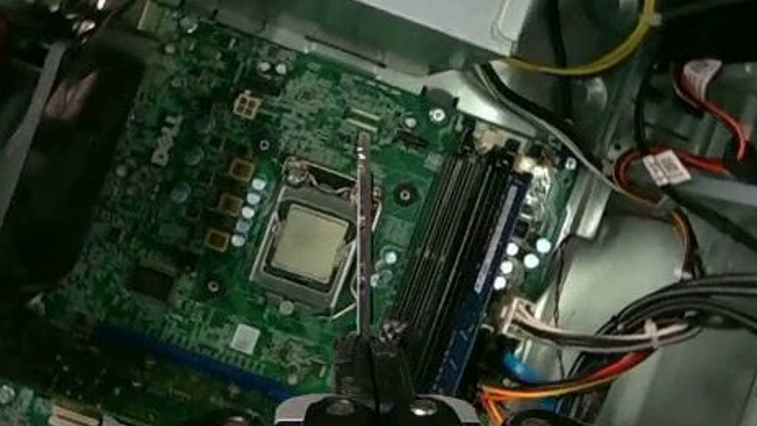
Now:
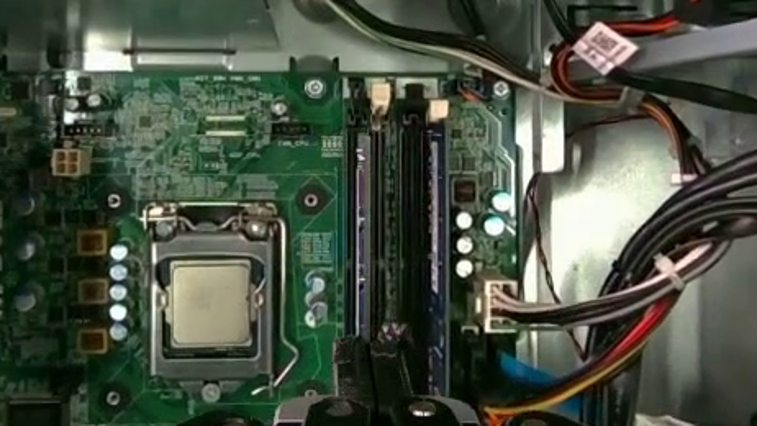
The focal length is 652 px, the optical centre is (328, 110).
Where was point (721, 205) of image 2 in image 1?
[704, 301]
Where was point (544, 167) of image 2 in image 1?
[579, 232]
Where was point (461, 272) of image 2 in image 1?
[496, 285]
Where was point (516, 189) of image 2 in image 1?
[553, 239]
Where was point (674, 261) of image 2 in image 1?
[658, 327]
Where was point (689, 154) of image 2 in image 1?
[692, 260]
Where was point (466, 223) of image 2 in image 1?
[512, 252]
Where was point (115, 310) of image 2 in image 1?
[240, 224]
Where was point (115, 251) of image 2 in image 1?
[255, 182]
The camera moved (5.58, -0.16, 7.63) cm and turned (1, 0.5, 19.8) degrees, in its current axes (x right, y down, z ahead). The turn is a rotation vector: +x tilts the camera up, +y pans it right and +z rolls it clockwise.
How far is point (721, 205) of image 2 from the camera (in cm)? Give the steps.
Match in image 1: (704, 301)
Lens distortion: small
Without the rotation = (704, 301) rotated by (-1, -0.5, -19.8) degrees = (742, 174)
Disparity in y = 174 - 205 = -31 px
Pixels from centre = 174 - 110 = 64 px
Depth = (focal length * move down - pixels from centre * move ahead) / disparity = (652 * (-0.16) - 64 * 7.63) / (-31) = (-104.32 - 488.32) / (-31) = -592.64 / (-31) = 19.1 cm
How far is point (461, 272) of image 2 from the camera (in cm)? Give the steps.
Match in image 1: (496, 285)
Lens distortion: small
Without the rotation = (496, 285) rotated by (-1, -0.5, -19.8) degrees = (542, 230)
Disparity in x = 542 - 461 = 81 px
Pixels from centre = 542 - 328 = 214 px
Depth = (focal length * move right - pixels from centre * move ahead) / disparity = (652 * 5.58 - 214 * 7.63) / 81 = (3638.16 - 1632.82) / 81 = 2005.34 / 81 = 24.8 cm
